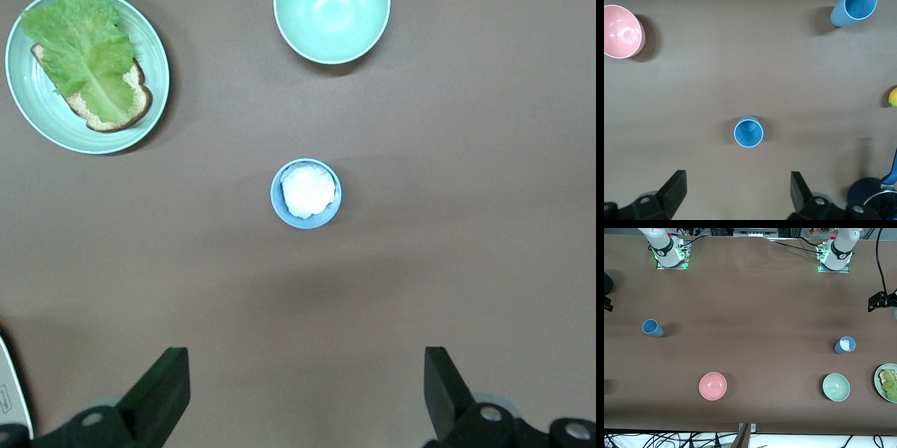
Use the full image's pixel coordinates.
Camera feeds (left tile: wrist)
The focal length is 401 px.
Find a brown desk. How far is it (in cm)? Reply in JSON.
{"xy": [515, 211], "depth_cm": 55.4}
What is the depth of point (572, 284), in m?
0.574
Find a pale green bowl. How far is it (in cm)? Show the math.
Pixel: (332, 6)
Endpoints: (273, 8), (390, 8)
Span in pixels = 390 - 273 = 117 px
True span ≈ 13.6 cm
Depth = focal length · true span / span in pixels = 401 · 13.6 / 117 = 46.6 cm
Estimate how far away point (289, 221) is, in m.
0.506
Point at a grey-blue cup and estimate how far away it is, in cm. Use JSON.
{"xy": [306, 193], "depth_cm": 51.9}
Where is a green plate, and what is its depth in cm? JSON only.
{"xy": [36, 95], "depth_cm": 50.9}
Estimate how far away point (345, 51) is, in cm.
49.0
